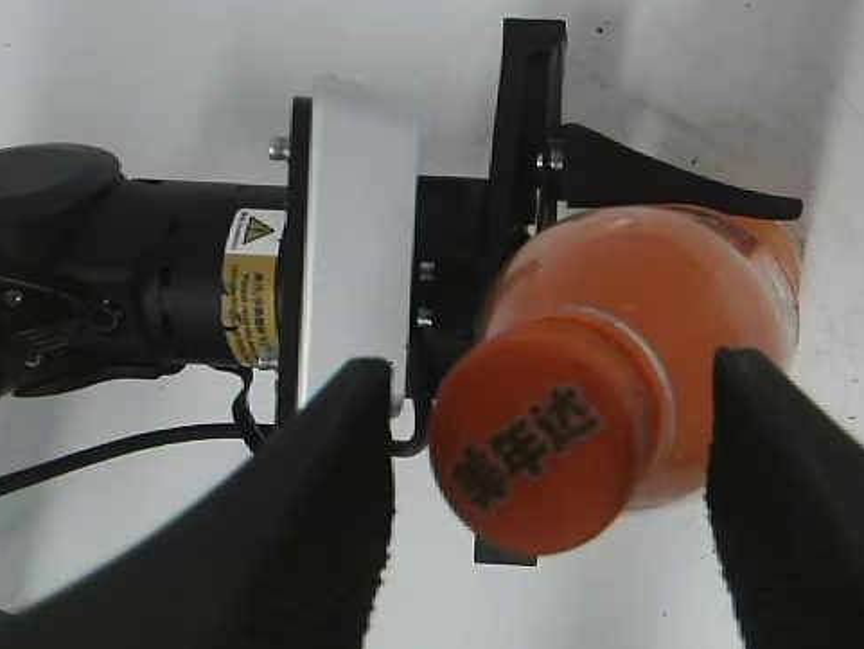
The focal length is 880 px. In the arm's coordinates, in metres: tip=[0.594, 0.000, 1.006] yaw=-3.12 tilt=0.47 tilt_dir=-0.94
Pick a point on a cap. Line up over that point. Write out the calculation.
Cap: pixel (536, 443)
Where the gripper would land: (552, 424)
Error right in the image ~ 0.002 m
Error up in the image ~ 0.002 m
Image right, in the arm's axes = (cos(yaw), sin(yaw)) = (cos(-3.12), sin(-3.12)) = (-1.000, -0.022)
Image up, in the arm's axes = (-sin(yaw), cos(yaw)) = (0.022, -1.000)
Move = error right * image right + error up * image up = 0.002 * (-1.000, -0.022) + 0.002 * (0.022, -1.000) = (-0.002, -0.002) m
New position = tip + move = (0.594, 0.000) + (-0.002, -0.002) = (0.592, -0.002) m
Length of the move = sqrt((-0.002)**2 + (-0.002)**2) = 0.003 m
Lined up before the move (within 0.02 m)? 0.003 < 0.02, so yes
